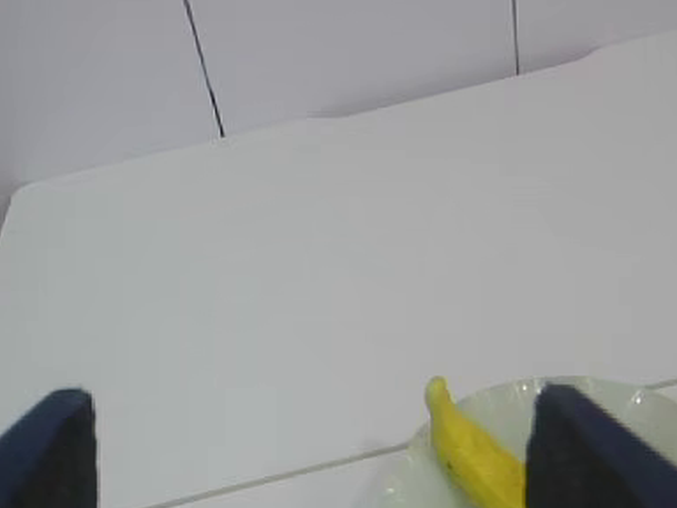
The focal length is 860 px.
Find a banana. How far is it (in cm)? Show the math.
Position in the image: (482, 468)
Endpoints: (455, 483), (497, 443)
Apparent size = sqrt((497 - 455)^2 + (483 - 443)^2) = 58 px
True size: about 3.7 cm
Distance = focal length * true size / apparent size = 860 * 3.7 / 58 = 54.9 cm
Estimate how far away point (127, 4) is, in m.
1.050
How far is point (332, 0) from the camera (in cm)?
107.4
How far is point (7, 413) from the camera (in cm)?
76.7
